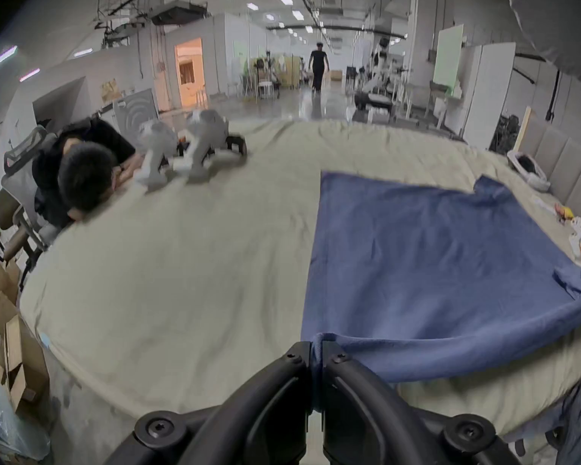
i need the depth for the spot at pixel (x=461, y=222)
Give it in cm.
34.9 cm.
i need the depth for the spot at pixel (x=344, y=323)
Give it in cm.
22.3 cm.
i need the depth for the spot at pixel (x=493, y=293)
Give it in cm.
22.1 cm.
